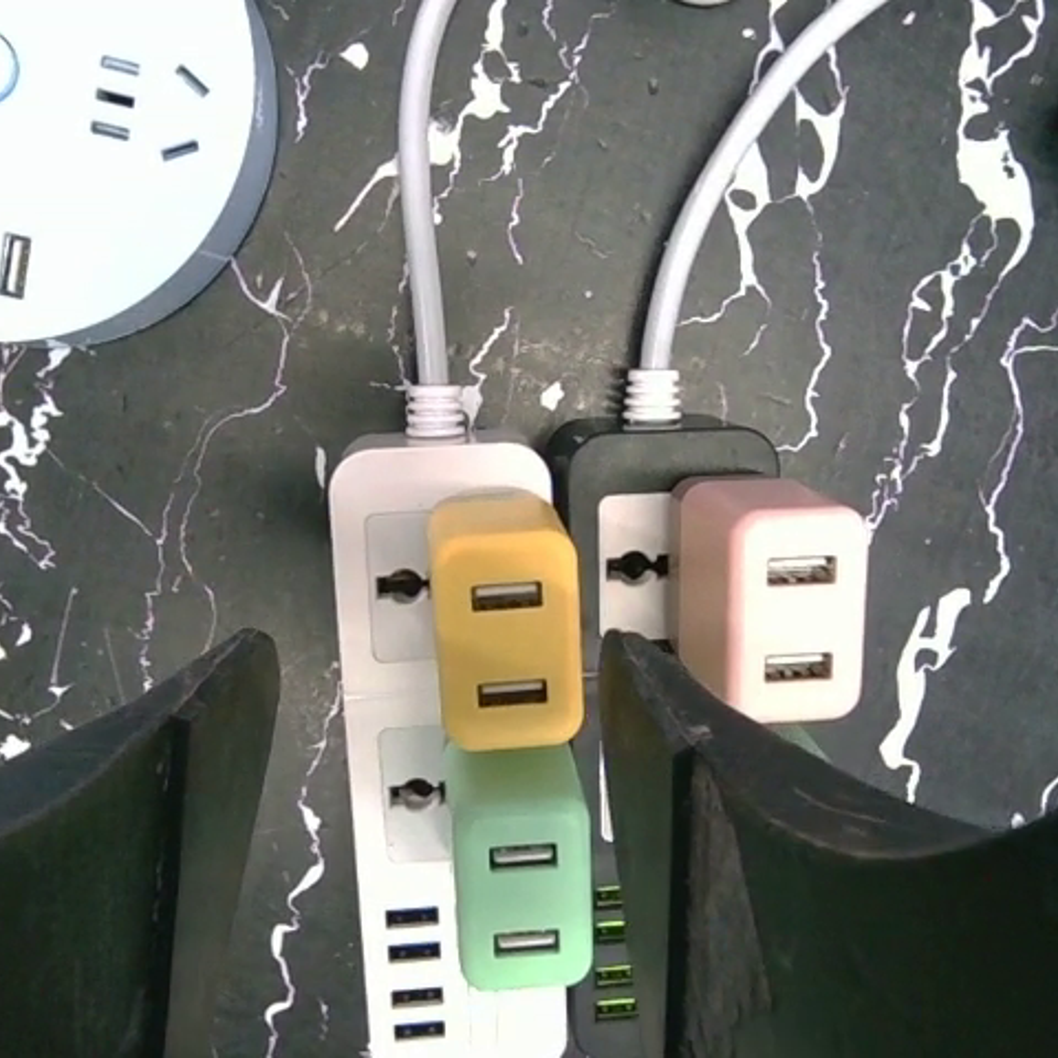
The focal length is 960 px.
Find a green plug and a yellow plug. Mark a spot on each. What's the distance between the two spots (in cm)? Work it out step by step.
Green plug: pixel (516, 794), depth ≈ 17.7 cm
Yellow plug: pixel (503, 556), depth ≈ 16.5 cm
Offset in the image plane ≈ 4.4 cm
Depth offset = 17.7 - 16.5 = 1.2 cm
Distance = sqrt(offset in the image plane^2 + depth offset^2) = sqrt(4.4^2 + 1.2^2) = 4.6 cm
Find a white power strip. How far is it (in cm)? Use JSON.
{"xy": [393, 783], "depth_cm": 22.0}
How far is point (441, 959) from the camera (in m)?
0.23
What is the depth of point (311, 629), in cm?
24.3
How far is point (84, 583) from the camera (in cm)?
23.7
